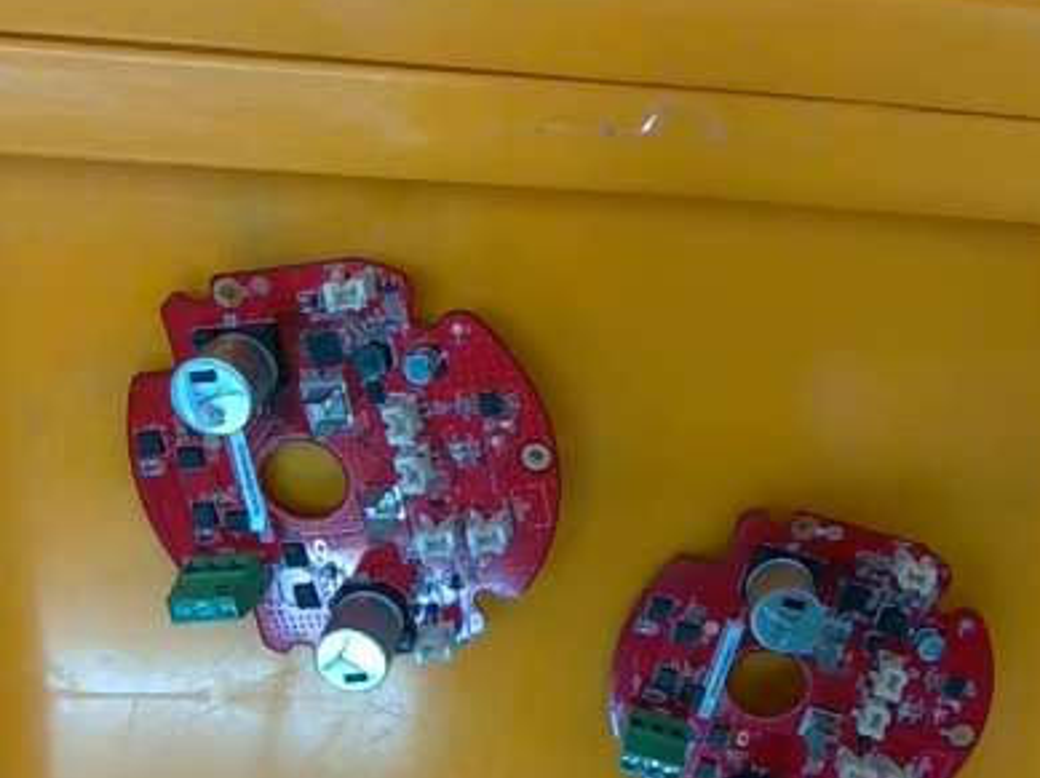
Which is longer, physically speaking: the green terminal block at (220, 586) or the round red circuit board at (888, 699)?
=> The round red circuit board
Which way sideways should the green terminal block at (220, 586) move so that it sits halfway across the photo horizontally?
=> Right
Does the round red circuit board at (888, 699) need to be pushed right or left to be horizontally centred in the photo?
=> Left
